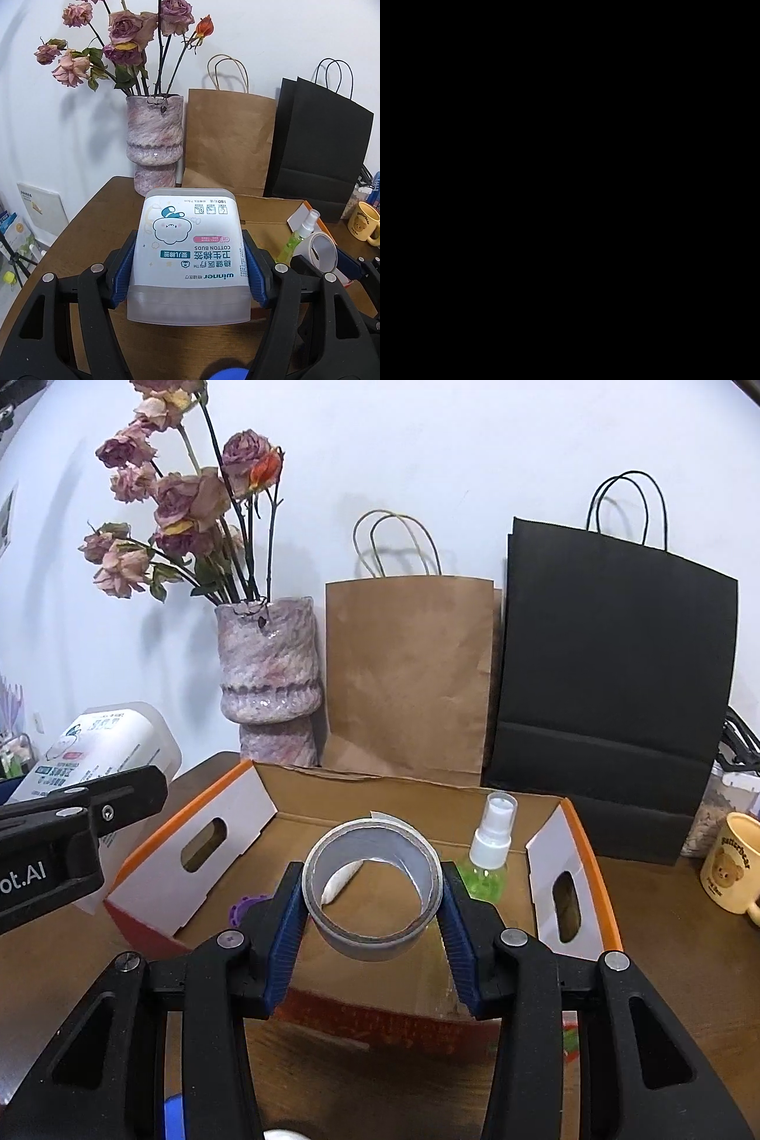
Q1. Which is further off, the black paper bag near (x=610, y=660) or the brown paper bag near (x=407, y=672)? Answer in a sentence.
A1. The brown paper bag is further.

Q2. How much distance lies between the black paper bag near (x=610, y=660) and the brown paper bag near (x=407, y=672), point to point (centimeters)? Tell me briefly.
A2. roughly 21.3 cm

Q3. Tell me by how much the surface at (x=88, y=664) is farther from the camera than the surface at (x=439, y=1059). I need it in centimeters. Tell me briefly.
A3. About 51.2 cm further away.

Q4. How far does the camera sit from the cardboard box near (x=214, y=841) (centimeters)? Tell me briefly.
A4. About 29.8 cm.

Q5. From the camera, how far is the surface at (x=343, y=1060) (centimeters)? Answer in a sentence.
A5. That's 15.3 cm.

